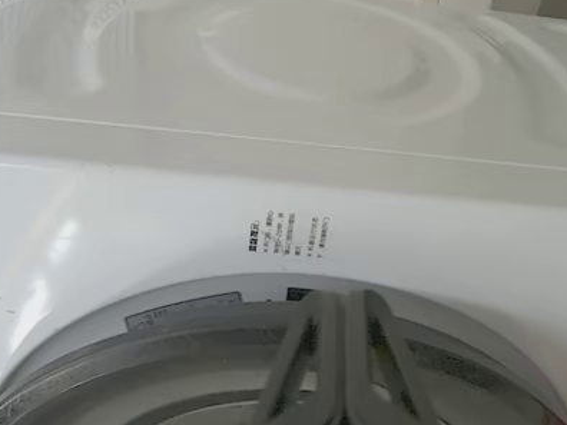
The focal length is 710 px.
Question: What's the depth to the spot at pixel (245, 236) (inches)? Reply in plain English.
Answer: The range from the camera to the spot at pixel (245, 236) is 16.3in.

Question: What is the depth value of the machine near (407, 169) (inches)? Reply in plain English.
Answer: The depth of the machine near (407, 169) is 17.4in.

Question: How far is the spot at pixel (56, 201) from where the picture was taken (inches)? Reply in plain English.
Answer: The photo places the spot at pixel (56, 201) at a depth of 16.1in.

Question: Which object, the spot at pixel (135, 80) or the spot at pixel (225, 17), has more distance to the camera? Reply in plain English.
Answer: Of the spot at pixel (135, 80) and the spot at pixel (225, 17), the more distant from the viewpoint is the spot at pixel (225, 17).

